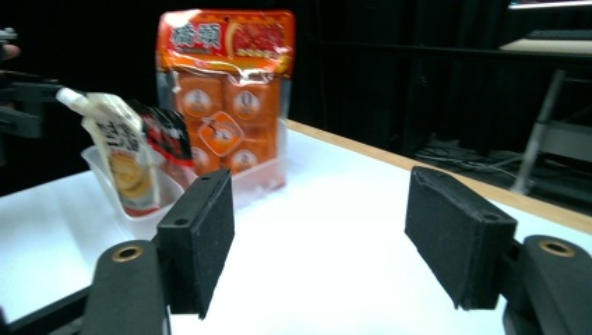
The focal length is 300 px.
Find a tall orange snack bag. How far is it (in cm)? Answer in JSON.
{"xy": [228, 90], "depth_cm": 41.2}
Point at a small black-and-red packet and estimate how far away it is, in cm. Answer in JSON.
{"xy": [166, 137], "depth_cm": 34.0}
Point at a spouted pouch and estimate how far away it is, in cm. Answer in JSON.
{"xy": [122, 161], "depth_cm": 33.1}
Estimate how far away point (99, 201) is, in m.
0.43
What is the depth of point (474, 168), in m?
1.81
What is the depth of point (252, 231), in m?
0.36
